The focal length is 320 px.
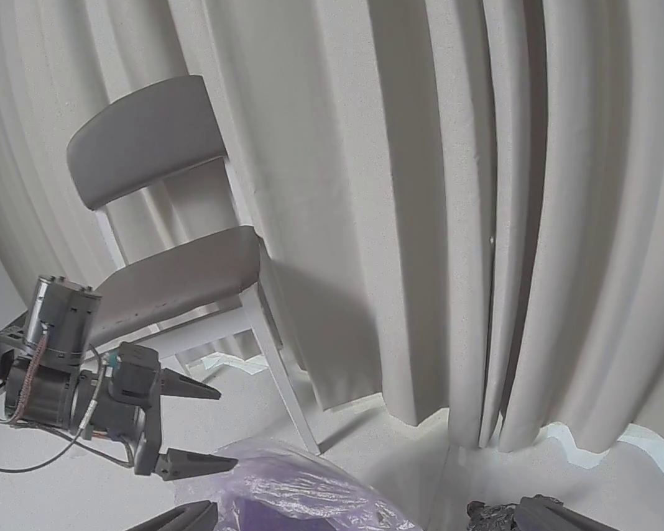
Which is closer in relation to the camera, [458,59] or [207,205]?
[458,59]

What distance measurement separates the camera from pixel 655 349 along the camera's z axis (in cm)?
32.7

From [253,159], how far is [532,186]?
0.390m

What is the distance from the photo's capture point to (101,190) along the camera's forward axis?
2.180ft

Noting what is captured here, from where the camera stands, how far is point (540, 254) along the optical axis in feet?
1.141

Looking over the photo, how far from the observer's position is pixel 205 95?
67.0cm

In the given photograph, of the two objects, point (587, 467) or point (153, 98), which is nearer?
point (587, 467)

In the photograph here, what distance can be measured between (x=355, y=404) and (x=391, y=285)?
15.33 inches

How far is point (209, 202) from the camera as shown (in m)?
0.800

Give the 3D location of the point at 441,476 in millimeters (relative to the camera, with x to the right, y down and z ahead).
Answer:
(209, 398, 506)

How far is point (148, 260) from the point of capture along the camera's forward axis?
0.691m

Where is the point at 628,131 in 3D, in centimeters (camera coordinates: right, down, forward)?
(35.9, -19.4, 30.6)

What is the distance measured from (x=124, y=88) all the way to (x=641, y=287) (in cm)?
105.9

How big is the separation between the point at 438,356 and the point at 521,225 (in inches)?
11.85

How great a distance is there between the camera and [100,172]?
654 mm

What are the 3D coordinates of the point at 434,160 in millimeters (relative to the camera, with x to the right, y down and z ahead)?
(136, -147, 432)

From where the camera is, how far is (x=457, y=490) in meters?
0.469

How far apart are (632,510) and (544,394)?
0.993 ft

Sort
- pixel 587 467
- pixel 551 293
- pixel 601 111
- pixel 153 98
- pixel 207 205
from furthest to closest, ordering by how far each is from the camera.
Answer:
pixel 207 205 > pixel 153 98 > pixel 587 467 > pixel 551 293 > pixel 601 111

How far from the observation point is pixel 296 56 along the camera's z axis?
0.460m

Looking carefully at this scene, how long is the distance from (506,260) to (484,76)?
8.32 inches

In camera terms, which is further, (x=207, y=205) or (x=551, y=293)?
(x=207, y=205)

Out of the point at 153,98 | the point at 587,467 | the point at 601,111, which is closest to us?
the point at 601,111
